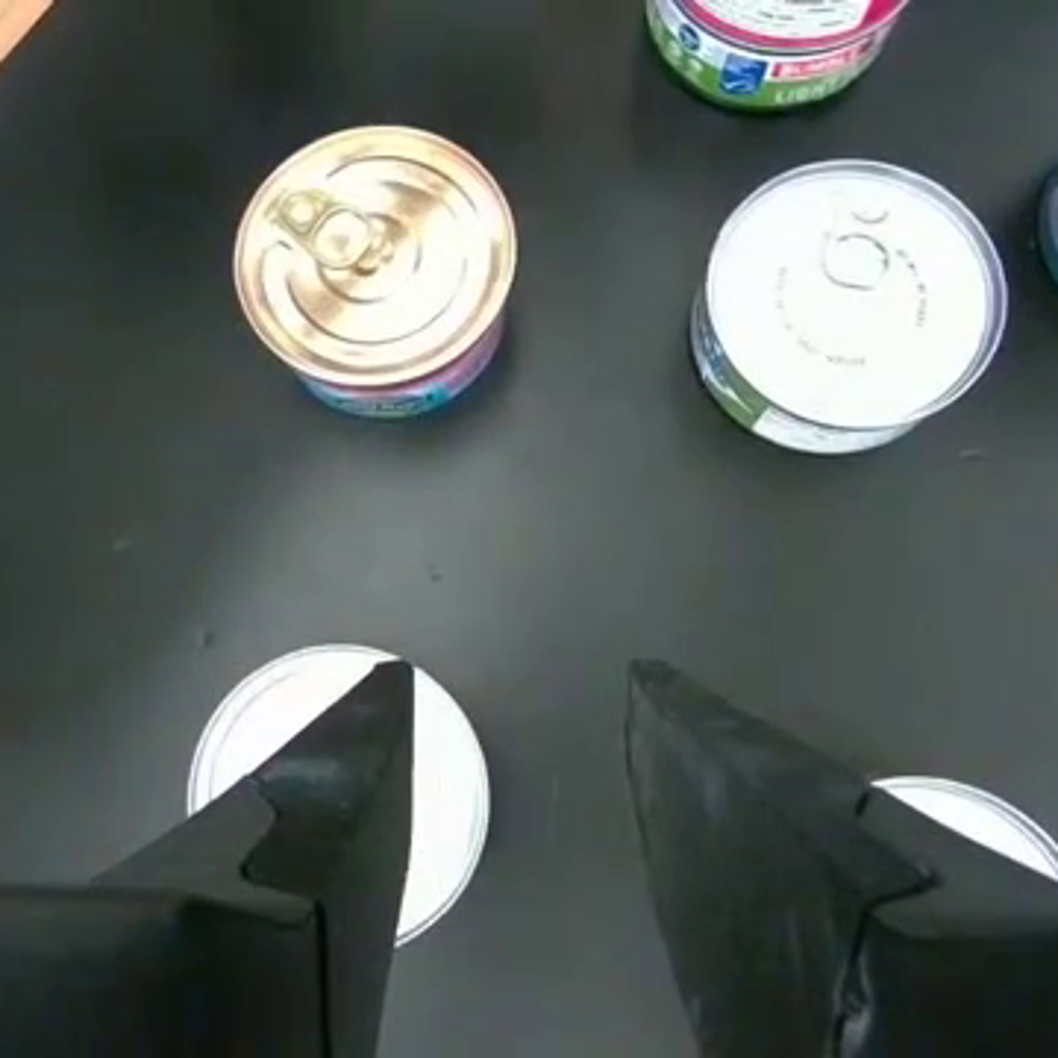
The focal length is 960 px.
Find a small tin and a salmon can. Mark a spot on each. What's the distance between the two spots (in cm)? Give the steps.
Small tin: pixel (850, 298), depth ≈ 28.2 cm
Salmon can: pixel (765, 54), depth ≈ 29.9 cm
Difference across the image ≈ 8.4 cm
Depth difference = 29.9 − 28.2 = 1.7 cm
Total distance = √(difference across the image² + depth difference²) = √(8.4² + 1.7²) = 8.6 cm
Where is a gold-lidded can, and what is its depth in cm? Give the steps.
Pixel: (374, 248)
Edge pixels: (285, 364), (480, 169)
Size in the image = √((480 − 285)² + (364 − 169)²) = 276 px
Actual size ≈ 8.4 cm
Depth = focal length × actual size ÷ size in the image = 960 × 8.4 ÷ 276 = 29.2 cm
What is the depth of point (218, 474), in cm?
32.3
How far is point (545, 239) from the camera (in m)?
0.33
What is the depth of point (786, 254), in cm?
28.5
